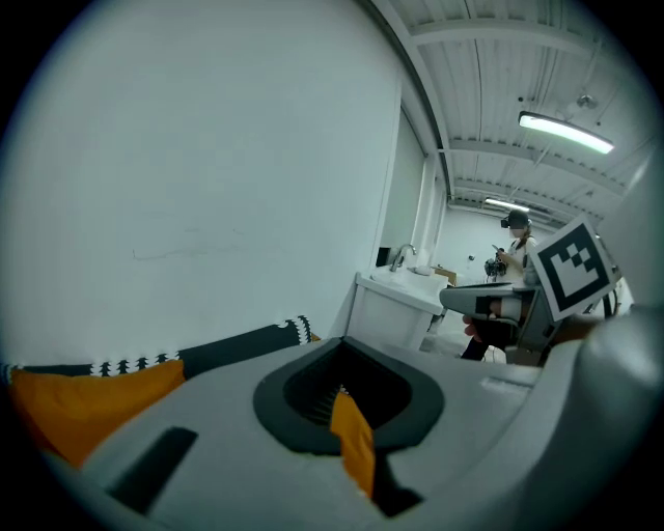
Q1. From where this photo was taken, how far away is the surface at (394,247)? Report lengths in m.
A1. ~1.807 metres.

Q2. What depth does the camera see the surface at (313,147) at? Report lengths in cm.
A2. ~50.2 centimetres.

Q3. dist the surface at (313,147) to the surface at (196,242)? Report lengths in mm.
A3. ~499 millimetres.

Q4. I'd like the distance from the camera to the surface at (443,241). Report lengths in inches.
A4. ~170.3 inches.

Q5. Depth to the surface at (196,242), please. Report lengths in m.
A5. ~0.330 metres.

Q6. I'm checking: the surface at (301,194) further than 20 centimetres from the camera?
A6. Yes.

